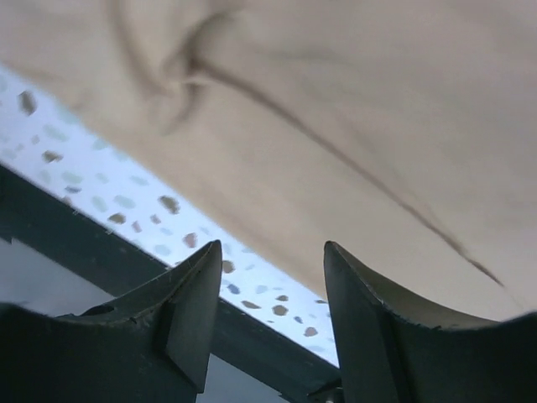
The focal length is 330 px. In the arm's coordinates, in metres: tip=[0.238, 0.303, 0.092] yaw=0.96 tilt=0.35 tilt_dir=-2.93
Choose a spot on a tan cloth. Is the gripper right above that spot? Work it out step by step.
Tan cloth: at (390, 149)
Going straight down, the gripper lands at: (305, 163)
Gap right in the image ≈ 0.049 m
Gap up in the image ≈ 0.017 m
Image right, in the arm's axes = (cos(yaw), sin(yaw)) = (cos(0.96), sin(0.96)) = (0.574, 0.819)
Image up, in the arm's axes = (-sin(yaw), cos(yaw)) = (-0.819, 0.574)
Move = gap right × image right + gap up × image up = 0.049 × (0.574, 0.819) + 0.017 × (-0.819, 0.574) = (0.014, 0.050) m
Goal = tip + move = (0.238, 0.303) + (0.014, 0.050) = (0.252, 0.353) m
Distance to move = √(0.014² + 0.050²) = 0.052 m
Lined up (within 0.02 m)? 0.052 ≥ 0.02, so no
